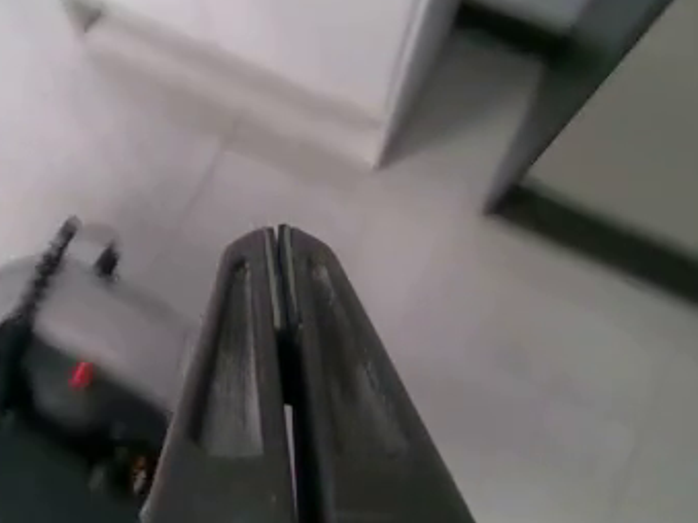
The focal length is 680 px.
[request] how far away is the surface at (134, 46) from the camera in this shot
I need it in centimetres. No need to be exact. Spell it out.
[reply] One hundred eight centimetres
[request] Less than 200 centimetres from the camera: is that where the pale floor near (439, 289) is?
[reply] Yep
[request] How distant is the pale floor near (439, 289) from the surface at (134, 46), in centimetres? No need to be exact. Spell it out.
[reply] Sixty-three centimetres
[request] Could you estimate how far the surface at (482, 276) is from the camera, in centimetres? No need to be exact. Spell it out.
[reply] One hundred nine centimetres
